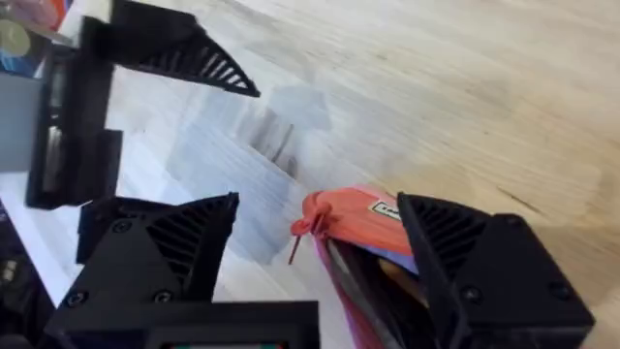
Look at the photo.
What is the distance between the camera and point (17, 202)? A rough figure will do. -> 62 cm
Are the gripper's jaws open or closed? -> They are open
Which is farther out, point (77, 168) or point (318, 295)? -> Point (318, 295)
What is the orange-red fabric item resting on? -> It is resting on a pale wooden surface.
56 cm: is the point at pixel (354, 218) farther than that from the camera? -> No
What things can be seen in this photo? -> Black gripper, orange-red fabric item with a label, wooden surface
